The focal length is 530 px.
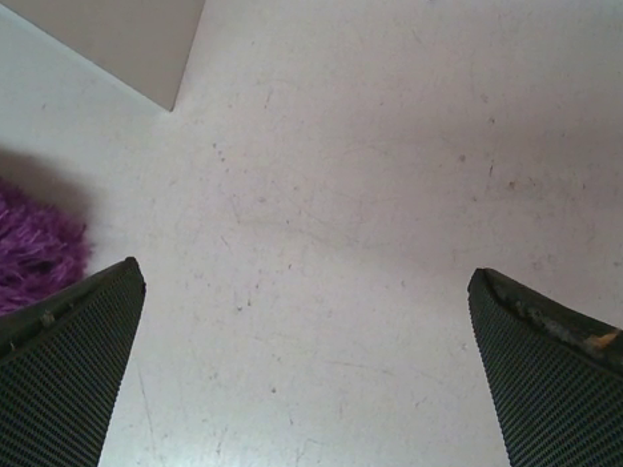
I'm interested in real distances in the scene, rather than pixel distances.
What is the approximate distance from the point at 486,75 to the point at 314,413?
17.9cm

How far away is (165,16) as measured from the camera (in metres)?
0.30

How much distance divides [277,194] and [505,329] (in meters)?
0.17

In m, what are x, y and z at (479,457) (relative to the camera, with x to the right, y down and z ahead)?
(0.069, 0.092, 0.219)

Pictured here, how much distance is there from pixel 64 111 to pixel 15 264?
12.4 cm

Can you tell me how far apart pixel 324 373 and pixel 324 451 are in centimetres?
3.5

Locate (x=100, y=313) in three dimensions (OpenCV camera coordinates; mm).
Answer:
(-49, 18, 123)

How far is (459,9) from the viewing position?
0.846 feet

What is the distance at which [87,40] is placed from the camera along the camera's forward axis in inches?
9.95

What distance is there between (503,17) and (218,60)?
160 millimetres

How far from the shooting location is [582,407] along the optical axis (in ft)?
0.29

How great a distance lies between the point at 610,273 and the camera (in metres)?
0.21

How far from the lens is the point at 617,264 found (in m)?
0.21

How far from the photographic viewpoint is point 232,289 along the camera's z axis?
0.914 feet

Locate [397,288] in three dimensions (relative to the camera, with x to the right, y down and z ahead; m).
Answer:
(0.040, 0.025, 0.245)

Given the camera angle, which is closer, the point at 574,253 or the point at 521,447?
the point at 521,447

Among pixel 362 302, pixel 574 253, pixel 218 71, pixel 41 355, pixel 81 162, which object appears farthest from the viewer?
pixel 81 162

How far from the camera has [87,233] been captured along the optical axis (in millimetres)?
325

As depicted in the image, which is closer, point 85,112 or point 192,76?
point 192,76

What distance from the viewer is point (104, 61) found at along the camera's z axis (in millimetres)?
264

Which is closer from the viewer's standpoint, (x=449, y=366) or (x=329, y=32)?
(x=449, y=366)

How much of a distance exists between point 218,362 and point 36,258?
119 mm

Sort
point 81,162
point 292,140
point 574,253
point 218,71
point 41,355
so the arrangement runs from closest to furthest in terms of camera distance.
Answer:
point 41,355
point 574,253
point 292,140
point 218,71
point 81,162
